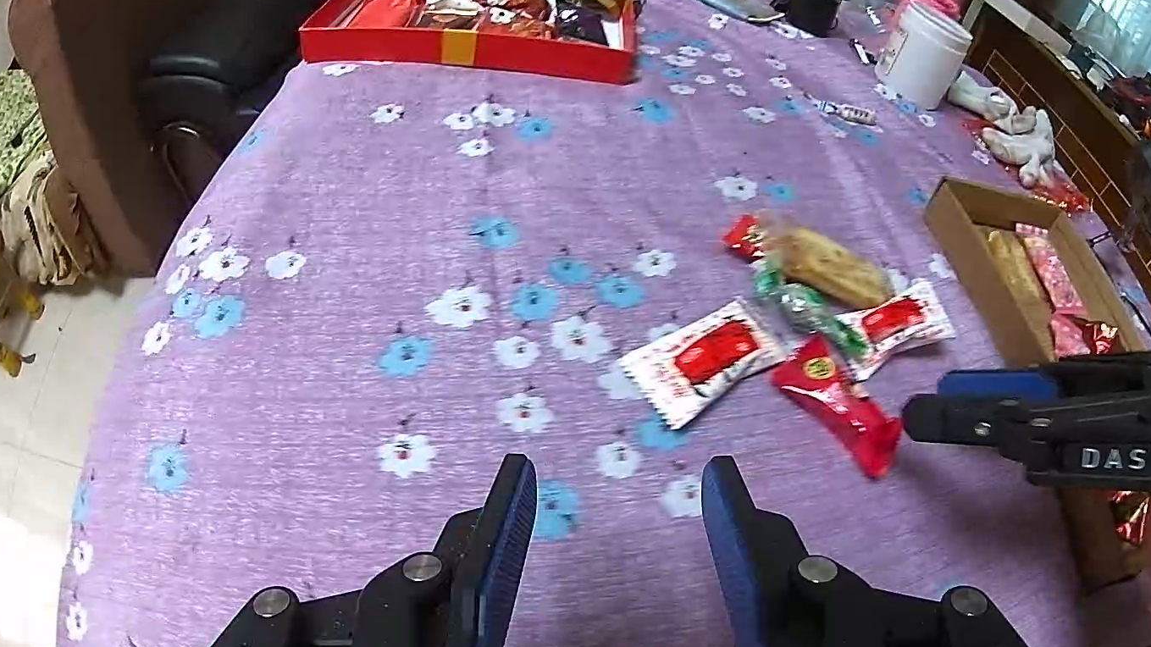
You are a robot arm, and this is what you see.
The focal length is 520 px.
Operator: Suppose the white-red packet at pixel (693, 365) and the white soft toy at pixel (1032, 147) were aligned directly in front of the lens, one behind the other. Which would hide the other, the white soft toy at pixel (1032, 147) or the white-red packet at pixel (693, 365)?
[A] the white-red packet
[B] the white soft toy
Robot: A
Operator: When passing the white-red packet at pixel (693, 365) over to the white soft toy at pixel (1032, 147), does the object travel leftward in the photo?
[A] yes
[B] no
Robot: B
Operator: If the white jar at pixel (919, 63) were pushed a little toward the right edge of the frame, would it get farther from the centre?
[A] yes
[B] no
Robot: A
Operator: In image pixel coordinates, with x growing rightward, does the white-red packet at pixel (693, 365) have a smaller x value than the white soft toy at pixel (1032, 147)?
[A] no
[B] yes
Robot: B
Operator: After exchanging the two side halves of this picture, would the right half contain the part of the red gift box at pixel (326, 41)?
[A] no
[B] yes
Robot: B
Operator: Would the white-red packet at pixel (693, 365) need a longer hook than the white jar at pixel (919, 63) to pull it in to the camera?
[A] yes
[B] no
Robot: B
